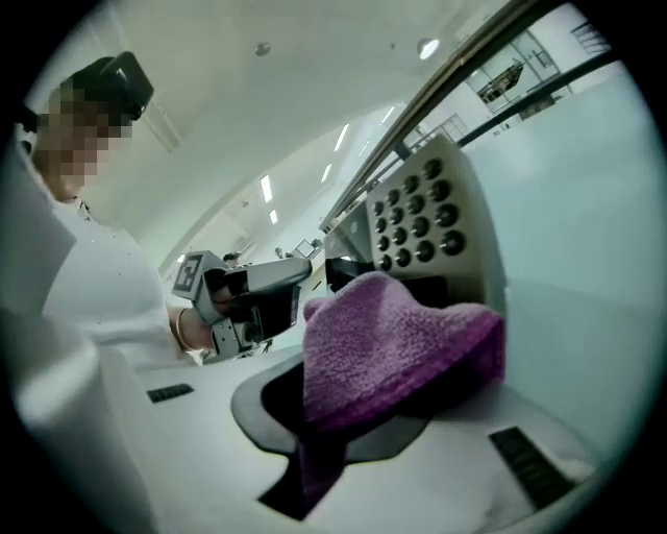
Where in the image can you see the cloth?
(401,335)

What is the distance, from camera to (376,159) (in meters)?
0.70

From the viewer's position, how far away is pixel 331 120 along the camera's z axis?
80.47 inches

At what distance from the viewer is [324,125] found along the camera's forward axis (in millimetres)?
2009

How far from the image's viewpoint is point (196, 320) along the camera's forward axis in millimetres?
160

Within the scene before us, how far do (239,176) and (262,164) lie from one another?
33.7cm

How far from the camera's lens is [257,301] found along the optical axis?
0.19 meters

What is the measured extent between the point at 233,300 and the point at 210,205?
2.07 meters

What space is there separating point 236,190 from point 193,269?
2.12m

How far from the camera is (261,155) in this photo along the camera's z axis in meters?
1.72

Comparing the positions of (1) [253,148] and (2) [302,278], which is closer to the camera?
(2) [302,278]

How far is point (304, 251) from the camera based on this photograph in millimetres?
4312

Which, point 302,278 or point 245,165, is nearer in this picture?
point 302,278

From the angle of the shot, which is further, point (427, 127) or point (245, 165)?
point (427, 127)

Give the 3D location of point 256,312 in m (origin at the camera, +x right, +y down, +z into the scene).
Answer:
(-0.100, 0.064, 0.187)

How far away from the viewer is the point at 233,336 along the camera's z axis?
153 millimetres

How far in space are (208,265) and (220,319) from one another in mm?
71

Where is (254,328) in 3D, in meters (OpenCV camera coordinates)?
(-0.100, 0.082, 0.179)
